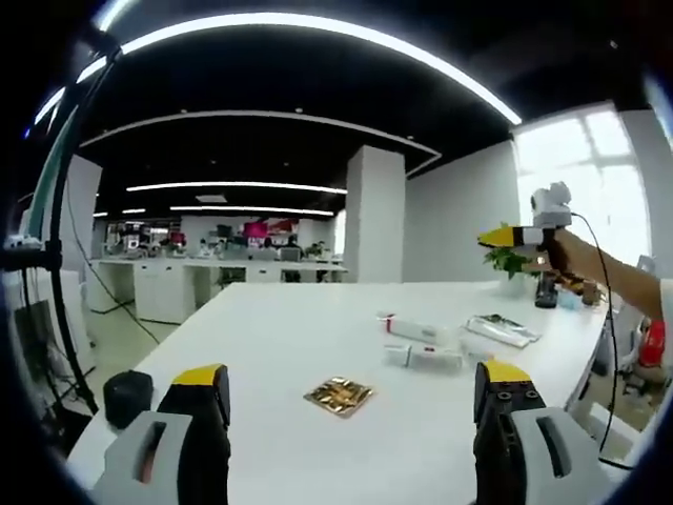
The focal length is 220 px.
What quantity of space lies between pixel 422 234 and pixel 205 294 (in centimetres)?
367.9

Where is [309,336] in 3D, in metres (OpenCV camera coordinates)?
(-0.076, 0.146, 0.428)

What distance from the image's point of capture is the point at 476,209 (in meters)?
2.567

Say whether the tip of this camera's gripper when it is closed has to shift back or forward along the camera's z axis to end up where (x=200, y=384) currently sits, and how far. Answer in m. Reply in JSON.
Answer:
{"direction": "back", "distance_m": 0.055}

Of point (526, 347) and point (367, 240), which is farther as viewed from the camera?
point (367, 240)

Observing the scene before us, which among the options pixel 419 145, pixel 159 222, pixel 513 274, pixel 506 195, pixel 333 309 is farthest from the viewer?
pixel 159 222

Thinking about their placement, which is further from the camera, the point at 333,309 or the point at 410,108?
the point at 410,108

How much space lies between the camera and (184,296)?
2.105 m

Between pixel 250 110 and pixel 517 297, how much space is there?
3.138 meters

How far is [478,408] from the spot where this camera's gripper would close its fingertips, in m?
0.083

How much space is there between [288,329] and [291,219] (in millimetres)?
5168

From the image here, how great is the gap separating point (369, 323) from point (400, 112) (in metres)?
2.775

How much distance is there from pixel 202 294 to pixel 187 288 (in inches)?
18.77

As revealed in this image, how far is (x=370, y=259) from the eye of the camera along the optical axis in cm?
309.0

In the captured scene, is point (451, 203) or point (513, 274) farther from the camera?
point (451, 203)

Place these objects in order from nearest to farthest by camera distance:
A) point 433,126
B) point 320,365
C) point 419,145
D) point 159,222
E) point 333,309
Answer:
point 320,365, point 333,309, point 433,126, point 419,145, point 159,222

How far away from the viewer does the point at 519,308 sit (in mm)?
634

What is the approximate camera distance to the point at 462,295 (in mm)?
960

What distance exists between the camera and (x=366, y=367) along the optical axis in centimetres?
30.8

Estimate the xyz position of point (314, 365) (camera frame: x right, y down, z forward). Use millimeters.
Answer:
(-49, 153, 307)

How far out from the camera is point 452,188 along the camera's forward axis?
2.998 metres

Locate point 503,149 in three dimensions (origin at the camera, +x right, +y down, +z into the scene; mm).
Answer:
(1970, -1439, 2007)

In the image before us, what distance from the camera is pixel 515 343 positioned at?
1.112 ft

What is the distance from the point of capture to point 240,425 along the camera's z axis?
15.6 centimetres

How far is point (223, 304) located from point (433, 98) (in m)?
2.792

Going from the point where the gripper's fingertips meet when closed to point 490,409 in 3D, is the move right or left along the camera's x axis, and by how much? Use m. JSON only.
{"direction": "right", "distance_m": 0.057}

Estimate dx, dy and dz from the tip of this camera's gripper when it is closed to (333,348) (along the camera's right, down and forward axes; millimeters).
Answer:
(-21, 101, 252)
